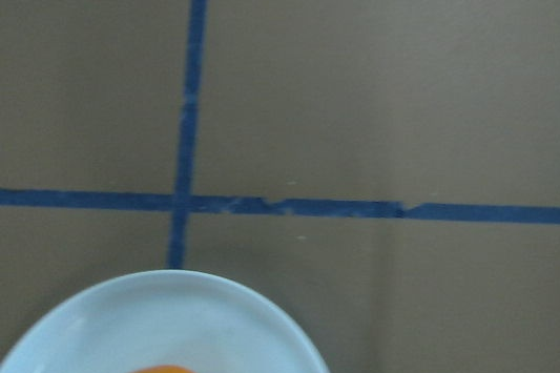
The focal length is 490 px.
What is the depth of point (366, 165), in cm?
28.8
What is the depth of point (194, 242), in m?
0.28
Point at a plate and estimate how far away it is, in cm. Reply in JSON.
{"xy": [202, 323], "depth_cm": 26.7}
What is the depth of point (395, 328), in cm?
27.5
